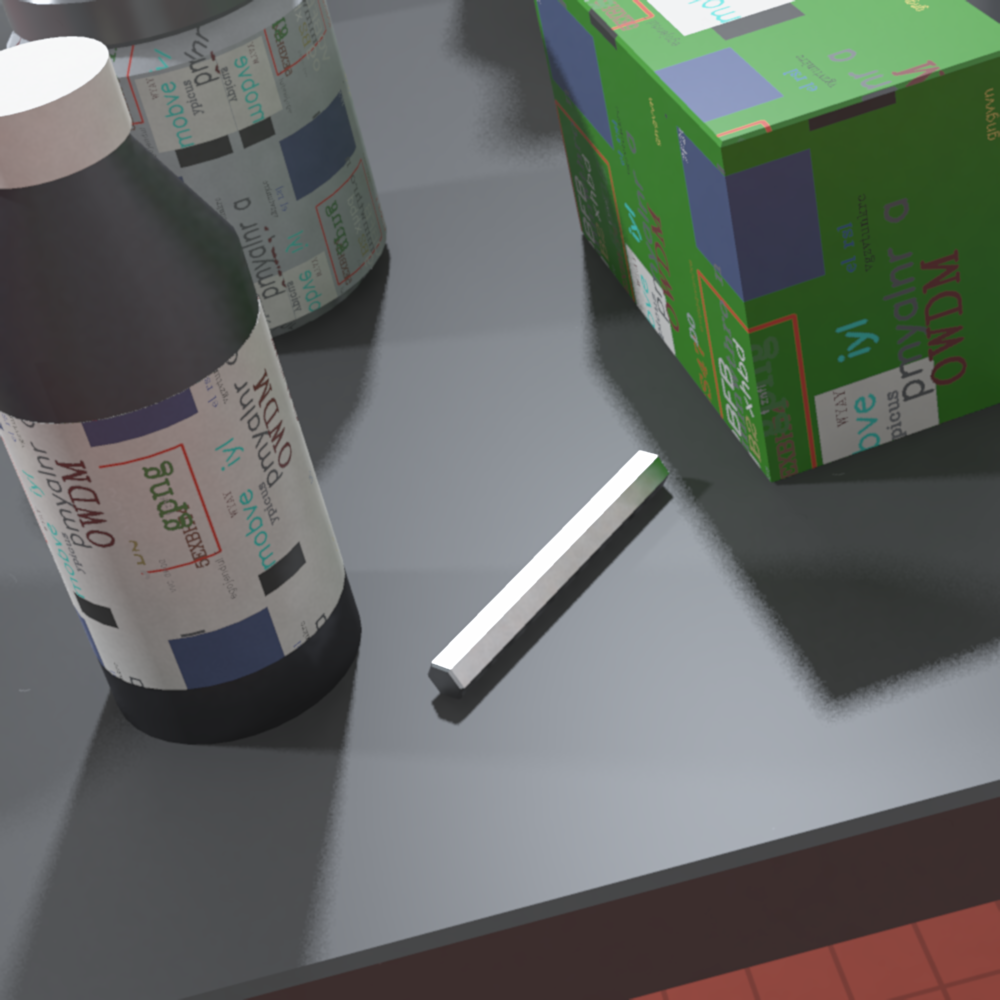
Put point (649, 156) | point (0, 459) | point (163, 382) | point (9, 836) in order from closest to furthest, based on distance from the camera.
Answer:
point (163, 382)
point (9, 836)
point (649, 156)
point (0, 459)

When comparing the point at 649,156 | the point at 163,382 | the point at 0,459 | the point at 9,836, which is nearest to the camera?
the point at 163,382

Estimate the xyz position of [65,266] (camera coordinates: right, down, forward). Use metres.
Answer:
(-0.073, -0.039, 0.333)

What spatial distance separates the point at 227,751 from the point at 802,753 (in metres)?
0.112

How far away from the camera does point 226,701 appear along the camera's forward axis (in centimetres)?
38.3

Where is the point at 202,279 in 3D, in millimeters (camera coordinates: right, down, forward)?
(-52, -38, 343)

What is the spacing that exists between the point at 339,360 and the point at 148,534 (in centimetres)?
14.6

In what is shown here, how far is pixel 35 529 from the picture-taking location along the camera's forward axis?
1.520 ft

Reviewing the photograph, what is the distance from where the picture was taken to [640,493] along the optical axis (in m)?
0.417

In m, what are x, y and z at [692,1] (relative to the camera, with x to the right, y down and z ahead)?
(0.042, -0.108, 0.427)

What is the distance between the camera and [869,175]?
1.264 feet

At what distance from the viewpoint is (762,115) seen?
1.240 feet

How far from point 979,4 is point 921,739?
11.42 inches

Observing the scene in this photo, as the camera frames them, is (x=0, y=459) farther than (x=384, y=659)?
Yes

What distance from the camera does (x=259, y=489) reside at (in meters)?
0.365

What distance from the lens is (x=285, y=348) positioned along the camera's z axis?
50.7 centimetres

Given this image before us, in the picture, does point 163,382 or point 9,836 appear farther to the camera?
point 9,836

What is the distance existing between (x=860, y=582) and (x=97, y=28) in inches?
8.60

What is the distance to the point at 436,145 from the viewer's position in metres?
0.584

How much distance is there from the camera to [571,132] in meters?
0.494

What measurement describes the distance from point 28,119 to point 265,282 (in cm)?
17.6

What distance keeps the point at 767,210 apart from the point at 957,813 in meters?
0.121

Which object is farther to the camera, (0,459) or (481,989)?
(0,459)
